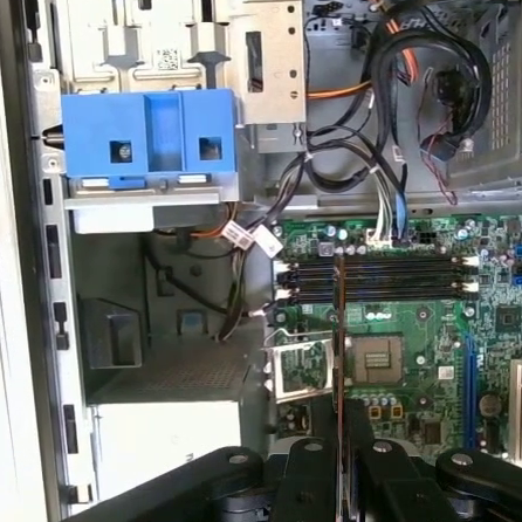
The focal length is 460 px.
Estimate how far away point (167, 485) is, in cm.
9.4
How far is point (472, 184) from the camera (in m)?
0.33
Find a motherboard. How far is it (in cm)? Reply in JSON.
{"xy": [453, 317], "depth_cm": 38.6}
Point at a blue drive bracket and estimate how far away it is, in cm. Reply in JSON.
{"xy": [131, 137], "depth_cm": 21.9}
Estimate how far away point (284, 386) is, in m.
0.40
